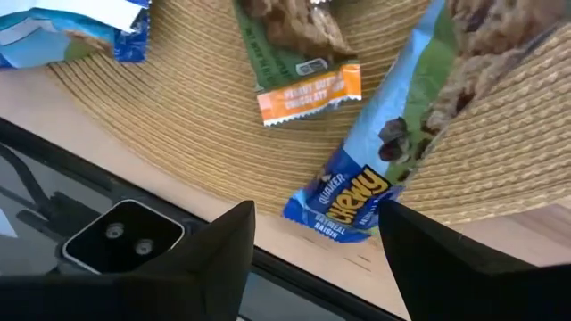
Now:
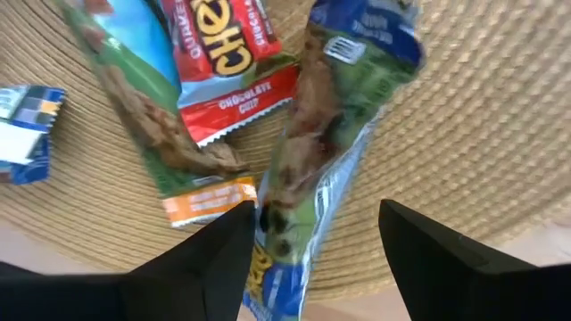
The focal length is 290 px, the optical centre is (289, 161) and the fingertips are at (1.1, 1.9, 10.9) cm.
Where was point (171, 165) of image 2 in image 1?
[277, 42]
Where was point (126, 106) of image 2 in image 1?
out of view
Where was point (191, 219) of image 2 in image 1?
[283, 118]
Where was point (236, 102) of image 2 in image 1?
out of view
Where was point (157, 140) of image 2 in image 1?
[268, 6]
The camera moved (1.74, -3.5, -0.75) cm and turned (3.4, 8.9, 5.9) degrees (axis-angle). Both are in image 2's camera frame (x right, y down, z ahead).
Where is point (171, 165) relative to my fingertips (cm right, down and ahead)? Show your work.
Same point in image 1: (277, 42)
Lens distortion: small
Corrected for the turn = (277, 42) rotated by (-3.4, -8.9, -5.9) degrees = (221, 63)
Parallax in y = 63 - 165 = -102 px
Pixels from centre = 63 - 161 = -98 px
Depth = (focal length · move down - pixels from centre · move ahead) / parallax = (290 · (-3.5) - (-98) · (-0.75)) / (-102) = (-1015 - 73.5) / (-102) = -1088.5 / (-102) = 10.7 cm
Right of the camera = (x - centre x) · depth / focal length = (171 - 289) · 10.7 / 290 = -4.4 cm
Down from the camera = (y - centre y) · depth / focal length = (165 - 161) · 10.7 / 290 = 0.1 cm
Offset = (right, down, depth) - fingertips = (-4.4, 0.1, 10.7) - (1.1, 1.9, 10.9) = (-5.5, -1.8, -0.2) cm
Between the fingers? no
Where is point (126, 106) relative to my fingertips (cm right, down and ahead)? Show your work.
Same point in image 1: out of view, so can't triangulate
Estimated depth ≈ 9.3 cm
Right of the camera = (x - centre x) · depth / focal length = (126 - 289) · 9.3 / 290 = -5.2 cm
Down from the camera = (y - centre y) · depth / focal length = (106 - 161) · 9.3 / 290 = -1.8 cm
Offset = (right, down, depth) - fingertips = (-5.2, -1.8, 9.3) - (1.1, 1.9, 10.9) = (-6.3, -3.7, -1.6) cm
Between the fingers? no
